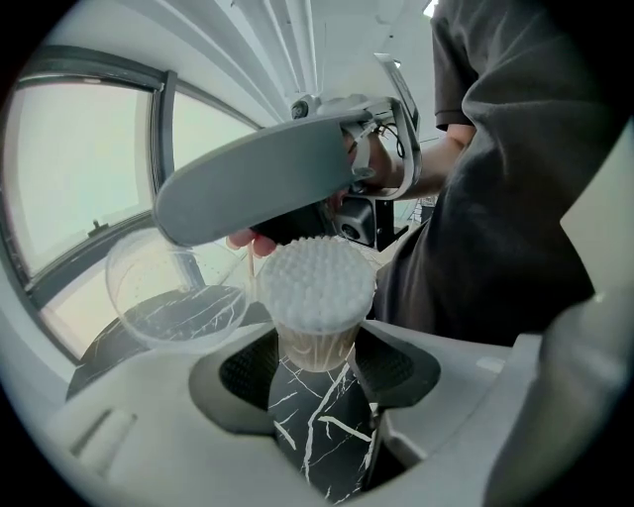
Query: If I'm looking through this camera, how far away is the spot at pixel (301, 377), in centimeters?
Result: roughly 24.4 cm
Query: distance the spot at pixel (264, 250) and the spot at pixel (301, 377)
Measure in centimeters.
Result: roughly 28.8 cm
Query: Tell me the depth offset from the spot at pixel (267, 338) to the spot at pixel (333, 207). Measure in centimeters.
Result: roughly 6.9 cm
